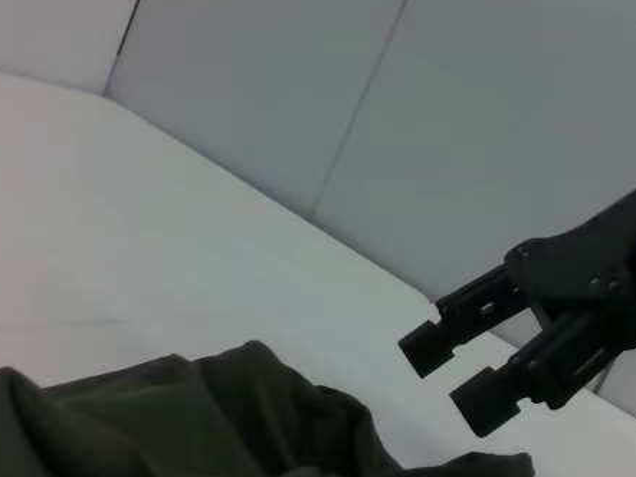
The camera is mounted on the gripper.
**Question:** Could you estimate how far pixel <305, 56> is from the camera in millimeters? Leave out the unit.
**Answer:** 1041

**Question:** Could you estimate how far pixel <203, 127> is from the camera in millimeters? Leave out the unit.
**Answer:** 1120

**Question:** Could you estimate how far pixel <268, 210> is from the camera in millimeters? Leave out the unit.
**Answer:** 1005

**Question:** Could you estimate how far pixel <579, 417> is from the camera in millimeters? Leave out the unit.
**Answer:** 777

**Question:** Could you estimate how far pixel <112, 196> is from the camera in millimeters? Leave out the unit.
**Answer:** 802

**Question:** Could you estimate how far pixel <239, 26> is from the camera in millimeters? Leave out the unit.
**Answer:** 1089

